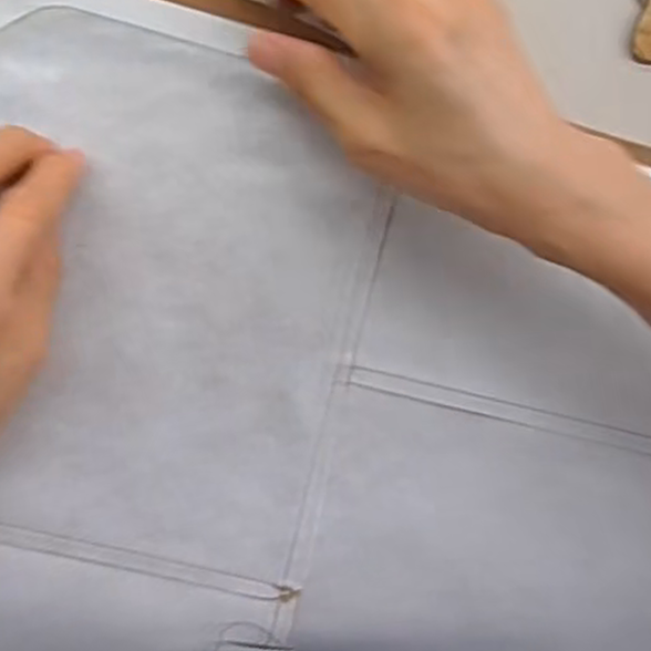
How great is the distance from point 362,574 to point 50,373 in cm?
15.4

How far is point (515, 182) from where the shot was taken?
0.261 m

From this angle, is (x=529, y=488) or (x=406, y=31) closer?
(x=406, y=31)

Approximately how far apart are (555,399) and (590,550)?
6.9 cm

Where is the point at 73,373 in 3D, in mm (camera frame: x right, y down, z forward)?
(-102, 19, 321)

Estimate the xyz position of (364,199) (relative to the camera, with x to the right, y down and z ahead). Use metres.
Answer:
(0.015, -0.052, 0.335)

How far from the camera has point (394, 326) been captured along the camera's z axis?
346 mm

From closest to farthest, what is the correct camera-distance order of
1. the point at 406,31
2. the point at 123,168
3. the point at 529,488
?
the point at 406,31 → the point at 123,168 → the point at 529,488

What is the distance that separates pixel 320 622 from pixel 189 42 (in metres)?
0.246

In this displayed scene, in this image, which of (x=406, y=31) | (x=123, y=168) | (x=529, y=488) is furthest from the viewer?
(x=529, y=488)

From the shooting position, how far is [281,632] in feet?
1.144

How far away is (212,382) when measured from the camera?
334mm

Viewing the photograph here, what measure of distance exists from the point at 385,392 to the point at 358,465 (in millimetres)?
33

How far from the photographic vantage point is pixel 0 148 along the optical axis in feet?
0.901

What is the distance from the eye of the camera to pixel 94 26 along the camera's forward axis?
0.310 m

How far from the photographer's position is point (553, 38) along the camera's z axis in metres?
0.347

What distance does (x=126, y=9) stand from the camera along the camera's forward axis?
31.1 centimetres

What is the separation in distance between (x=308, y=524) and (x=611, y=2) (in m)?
0.257

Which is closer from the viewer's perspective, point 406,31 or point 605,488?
point 406,31

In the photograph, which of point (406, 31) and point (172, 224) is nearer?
point (406, 31)

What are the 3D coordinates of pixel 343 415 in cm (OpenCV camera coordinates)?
(0.7, 3.8, 34.3)

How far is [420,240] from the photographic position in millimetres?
344

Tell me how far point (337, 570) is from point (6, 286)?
180mm
